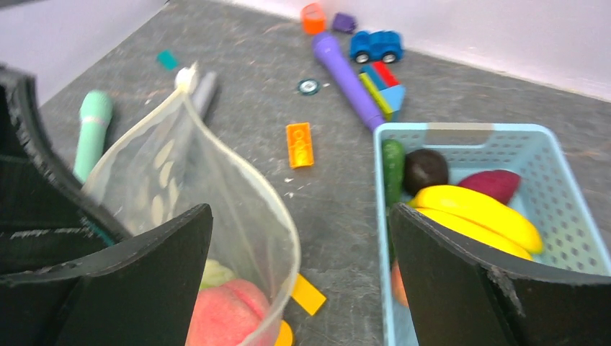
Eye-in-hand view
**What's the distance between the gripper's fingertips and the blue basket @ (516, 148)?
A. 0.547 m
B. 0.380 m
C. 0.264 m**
B. 0.380 m

